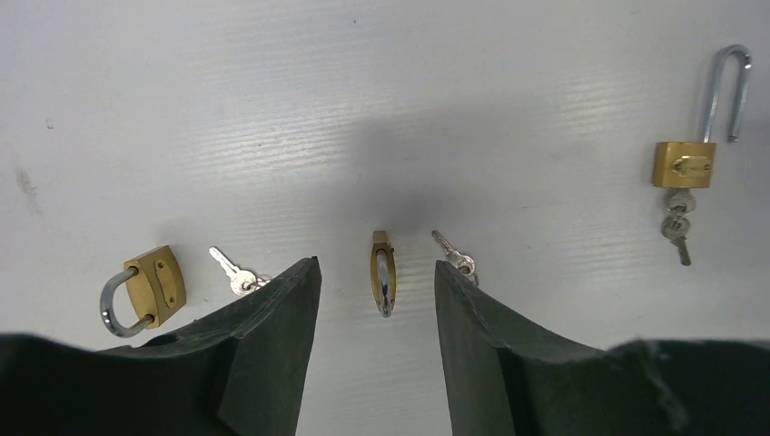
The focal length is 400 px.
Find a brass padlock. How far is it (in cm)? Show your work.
Location: (151, 276)
Edges: (127, 262), (155, 326)
Size in pixels = sqrt((155 - 127)**2 + (326 - 262)**2) = 70 px
Actual size ~ 3.6 cm
Distance = focal length * actual size / size in pixels = 400 * 3.6 / 70 = 20.6 cm
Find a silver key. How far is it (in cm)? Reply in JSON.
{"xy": [677, 224], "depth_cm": 23.7}
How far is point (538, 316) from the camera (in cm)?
24.4
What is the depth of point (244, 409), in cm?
7.5
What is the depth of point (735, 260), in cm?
24.4
